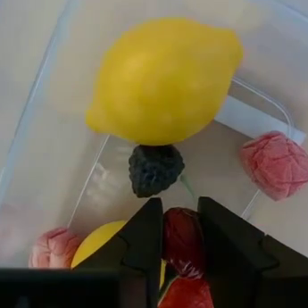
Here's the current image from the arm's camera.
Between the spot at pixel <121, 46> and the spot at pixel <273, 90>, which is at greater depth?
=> The spot at pixel <273, 90>
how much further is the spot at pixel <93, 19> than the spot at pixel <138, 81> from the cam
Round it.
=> Around 3 cm
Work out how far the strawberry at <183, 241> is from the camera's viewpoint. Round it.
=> Around 9 cm
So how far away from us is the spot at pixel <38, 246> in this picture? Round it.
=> Around 14 cm
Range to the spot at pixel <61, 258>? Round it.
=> Around 13 cm
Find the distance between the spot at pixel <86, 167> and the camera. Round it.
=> Around 14 cm
